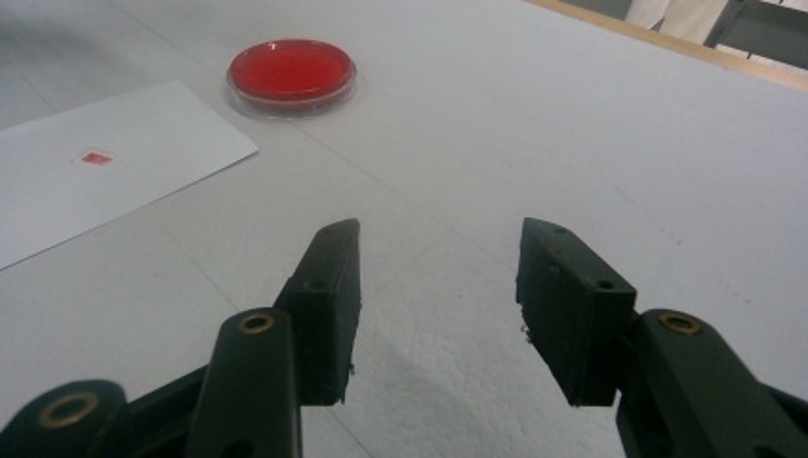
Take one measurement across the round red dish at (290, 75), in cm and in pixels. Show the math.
Real size: about 7.4 cm
Edge pixels: (229, 77), (353, 77)
Apparent size = 353 - 229 = 124 px
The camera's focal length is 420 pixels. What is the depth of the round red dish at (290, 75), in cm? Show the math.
Depth = focal length * real size / apparent size = 420 * 7.4 / 124 = 25.1 cm
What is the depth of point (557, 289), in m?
0.080
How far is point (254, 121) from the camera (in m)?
0.243
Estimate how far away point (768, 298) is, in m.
0.173
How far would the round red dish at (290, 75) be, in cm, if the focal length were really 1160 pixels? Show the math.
Depth = focal length * real size / apparent size = 1160 * 7.4 / 124 = 69.2 cm
